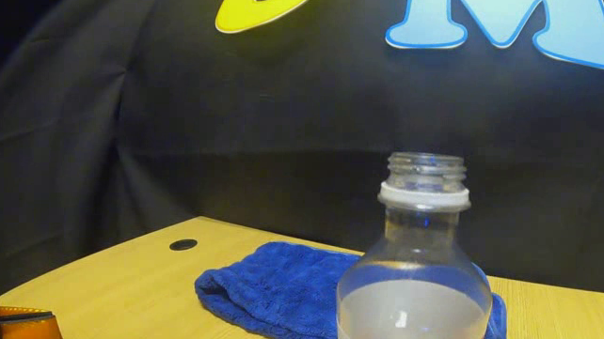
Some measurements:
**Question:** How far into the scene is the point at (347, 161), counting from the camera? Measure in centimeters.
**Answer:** 49.0 centimeters

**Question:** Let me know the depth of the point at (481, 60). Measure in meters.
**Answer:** 0.354 meters

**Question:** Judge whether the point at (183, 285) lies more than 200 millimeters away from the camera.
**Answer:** yes

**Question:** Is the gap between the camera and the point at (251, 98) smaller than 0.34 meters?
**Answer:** no

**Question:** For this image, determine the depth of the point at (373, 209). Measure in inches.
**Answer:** 18.5 inches

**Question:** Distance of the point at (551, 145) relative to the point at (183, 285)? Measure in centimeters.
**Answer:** 57.6 centimeters

